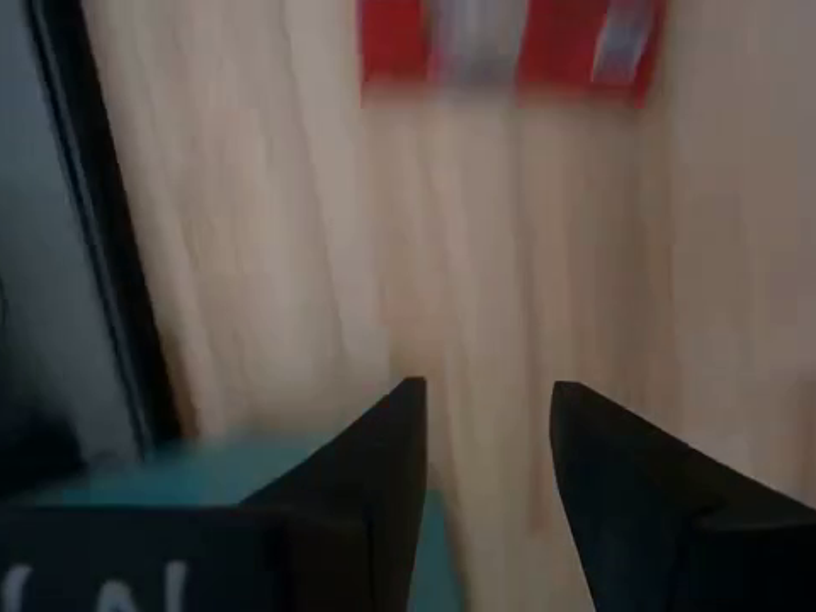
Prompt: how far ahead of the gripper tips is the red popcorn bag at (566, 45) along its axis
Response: That'd be 0.090 metres.

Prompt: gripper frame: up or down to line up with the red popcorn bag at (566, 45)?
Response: You'd move up.

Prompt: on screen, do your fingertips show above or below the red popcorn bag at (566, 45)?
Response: The fingertips appear below the red popcorn bag at (566, 45) in the picture.

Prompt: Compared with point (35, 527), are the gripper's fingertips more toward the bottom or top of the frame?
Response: The gripper's fingertips are nearer the top of the frame than point (35, 527).

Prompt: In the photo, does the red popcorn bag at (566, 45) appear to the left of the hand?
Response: no

